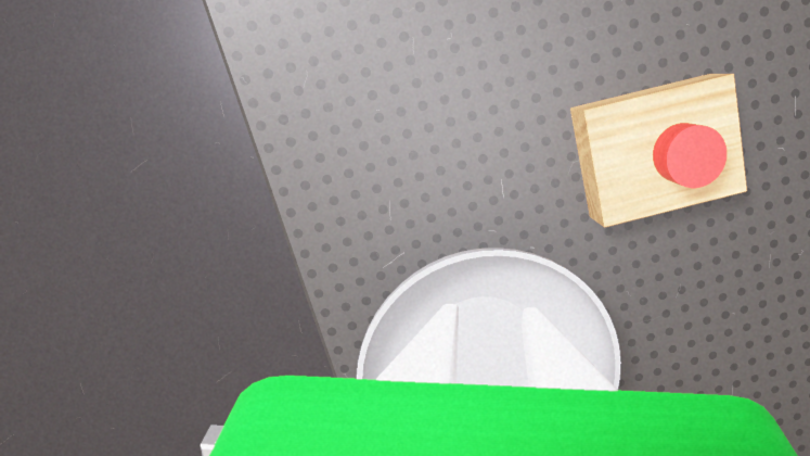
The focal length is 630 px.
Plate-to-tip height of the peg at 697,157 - 1.6 cm
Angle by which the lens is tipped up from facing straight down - 13°
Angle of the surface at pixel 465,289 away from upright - 66°
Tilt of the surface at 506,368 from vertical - 90°
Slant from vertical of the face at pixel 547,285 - 53°
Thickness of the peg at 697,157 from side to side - 2.9 cm
